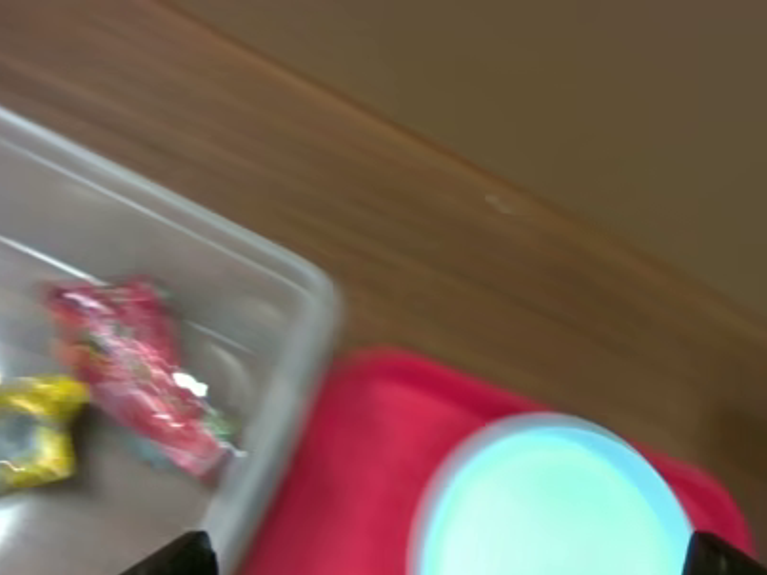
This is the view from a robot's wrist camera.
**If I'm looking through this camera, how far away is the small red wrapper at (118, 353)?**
I'd estimate 0.299 meters.

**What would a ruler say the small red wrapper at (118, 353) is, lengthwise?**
Around 0.104 meters long.

